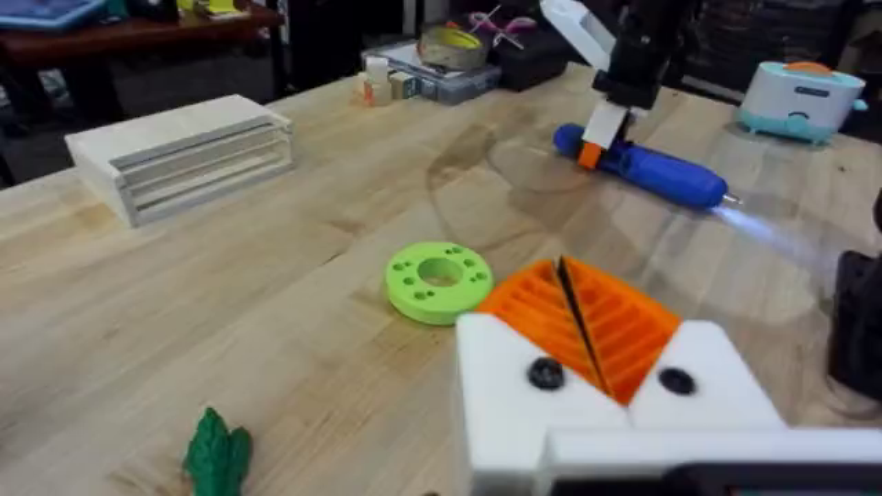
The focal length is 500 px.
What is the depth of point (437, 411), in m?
0.33
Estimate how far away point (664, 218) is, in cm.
54.0
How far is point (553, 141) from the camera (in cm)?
63.6
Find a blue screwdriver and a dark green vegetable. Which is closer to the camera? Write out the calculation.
Blue screwdriver: at (662, 168), depth: about 57.0 cm
Dark green vegetable: at (215, 452), depth: about 26.9 cm
Compare the depths: 26.9 < 57.0
Closer: dark green vegetable
